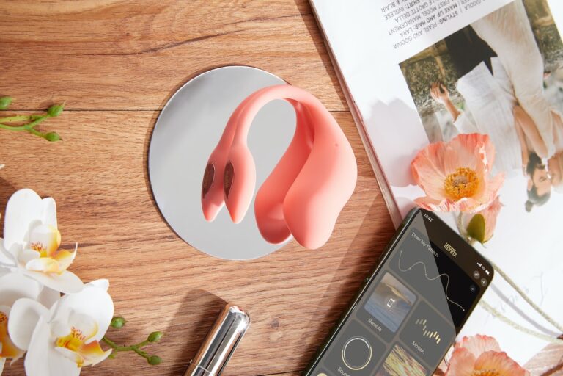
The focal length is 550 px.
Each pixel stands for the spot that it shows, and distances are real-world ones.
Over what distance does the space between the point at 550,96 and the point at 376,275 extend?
0.76 feet

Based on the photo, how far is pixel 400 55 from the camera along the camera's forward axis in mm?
475

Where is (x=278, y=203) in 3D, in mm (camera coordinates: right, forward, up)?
(-2, 411, -11)

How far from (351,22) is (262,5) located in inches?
3.0

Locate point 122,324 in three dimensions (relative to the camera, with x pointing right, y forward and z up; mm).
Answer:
(-117, 404, -101)

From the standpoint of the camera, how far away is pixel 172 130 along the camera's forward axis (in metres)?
0.43

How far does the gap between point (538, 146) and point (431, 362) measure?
219mm

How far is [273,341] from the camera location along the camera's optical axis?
18.0 inches

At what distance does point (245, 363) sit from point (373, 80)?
261 mm

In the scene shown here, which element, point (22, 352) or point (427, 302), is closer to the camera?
point (22, 352)

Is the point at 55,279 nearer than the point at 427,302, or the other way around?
the point at 55,279

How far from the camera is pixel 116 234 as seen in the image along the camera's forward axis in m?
0.42

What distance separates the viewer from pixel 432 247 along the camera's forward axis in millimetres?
478

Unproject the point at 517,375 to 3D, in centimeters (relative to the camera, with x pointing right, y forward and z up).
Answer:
(21, 50, -17)

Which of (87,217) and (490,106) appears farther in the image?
(490,106)

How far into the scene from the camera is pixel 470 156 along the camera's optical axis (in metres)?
0.46

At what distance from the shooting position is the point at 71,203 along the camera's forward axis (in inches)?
16.1

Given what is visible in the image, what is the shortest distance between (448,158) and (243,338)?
0.75 feet

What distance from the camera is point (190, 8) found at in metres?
0.43

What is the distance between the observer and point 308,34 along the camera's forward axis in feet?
1.49

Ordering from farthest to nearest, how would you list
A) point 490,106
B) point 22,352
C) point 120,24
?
1. point 490,106
2. point 120,24
3. point 22,352

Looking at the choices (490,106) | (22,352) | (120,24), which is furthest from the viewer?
(490,106)

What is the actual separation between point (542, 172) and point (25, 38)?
0.45 meters
